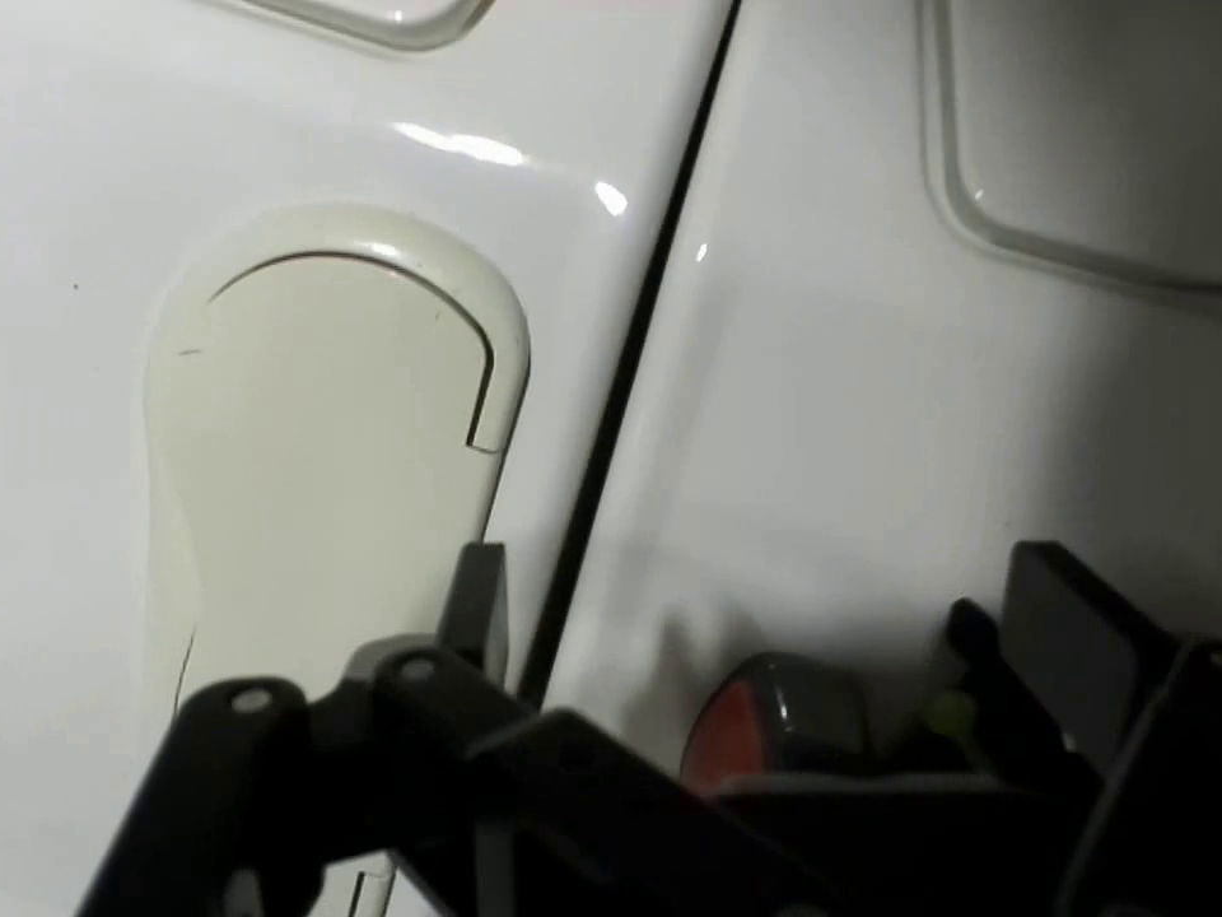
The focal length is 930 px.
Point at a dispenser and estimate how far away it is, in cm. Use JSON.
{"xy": [323, 473], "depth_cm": 35.5}
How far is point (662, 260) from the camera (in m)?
0.333
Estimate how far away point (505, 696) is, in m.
0.110
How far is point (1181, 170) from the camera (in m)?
0.315
